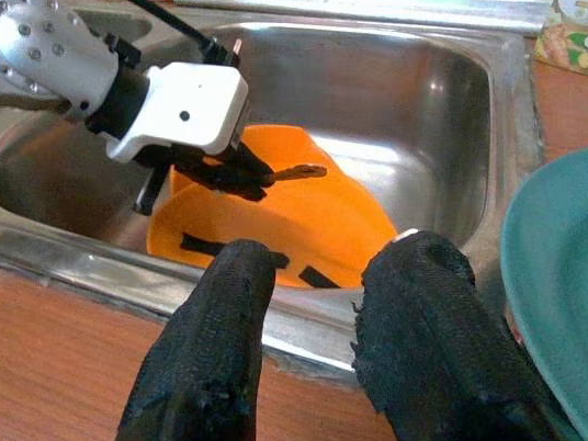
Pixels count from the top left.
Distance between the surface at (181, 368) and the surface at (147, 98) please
0.22 meters.
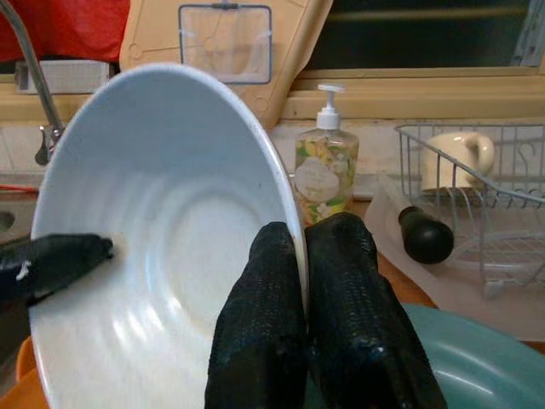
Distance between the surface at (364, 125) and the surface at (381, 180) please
0.09 meters.
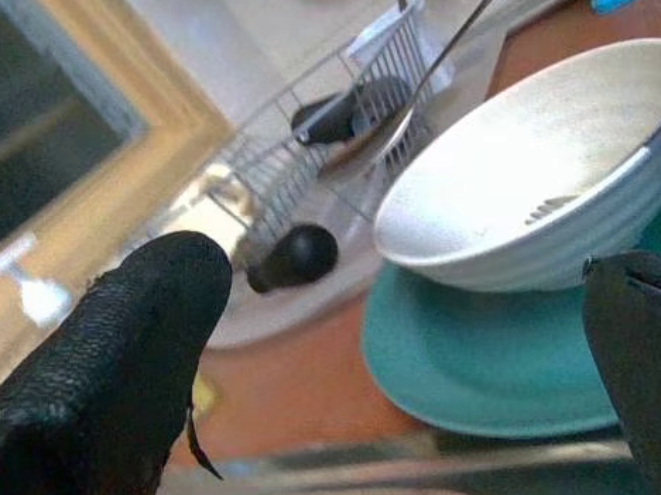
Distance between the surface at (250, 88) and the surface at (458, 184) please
0.55 meters.
